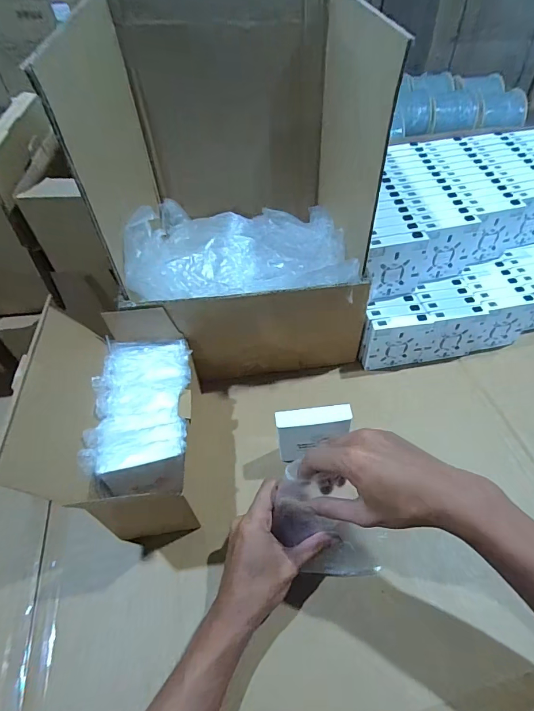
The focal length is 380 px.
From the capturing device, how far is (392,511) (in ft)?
0.942

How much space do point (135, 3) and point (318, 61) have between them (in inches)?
9.26

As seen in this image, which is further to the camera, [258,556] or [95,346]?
[95,346]

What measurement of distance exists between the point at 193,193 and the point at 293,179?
17.0 cm

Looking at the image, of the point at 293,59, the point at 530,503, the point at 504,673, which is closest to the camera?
the point at 504,673

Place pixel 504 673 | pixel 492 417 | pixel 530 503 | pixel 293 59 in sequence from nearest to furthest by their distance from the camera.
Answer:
pixel 504 673, pixel 530 503, pixel 492 417, pixel 293 59

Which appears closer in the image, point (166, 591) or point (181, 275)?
point (166, 591)

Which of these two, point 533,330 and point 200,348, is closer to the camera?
point 200,348

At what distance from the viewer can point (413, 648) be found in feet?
1.095

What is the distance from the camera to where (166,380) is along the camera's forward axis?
0.451m

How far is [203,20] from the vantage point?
538 millimetres

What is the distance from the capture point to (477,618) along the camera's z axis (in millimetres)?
345

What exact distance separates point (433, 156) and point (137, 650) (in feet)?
2.600

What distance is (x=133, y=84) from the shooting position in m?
0.562

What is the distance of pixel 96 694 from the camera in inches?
13.13

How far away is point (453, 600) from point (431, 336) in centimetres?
33.7

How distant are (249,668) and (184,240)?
1.784 ft

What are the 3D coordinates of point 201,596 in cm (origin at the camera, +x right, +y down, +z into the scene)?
(-6.7, 25.0, 38.2)

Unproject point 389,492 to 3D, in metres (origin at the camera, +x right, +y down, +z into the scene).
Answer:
(0.096, 0.108, 0.287)

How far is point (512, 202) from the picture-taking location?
55.4cm

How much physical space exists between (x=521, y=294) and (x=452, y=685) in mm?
501

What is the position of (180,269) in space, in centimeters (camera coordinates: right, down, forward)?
(-11.1, -10.9, 52.6)

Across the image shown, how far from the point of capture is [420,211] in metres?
0.546
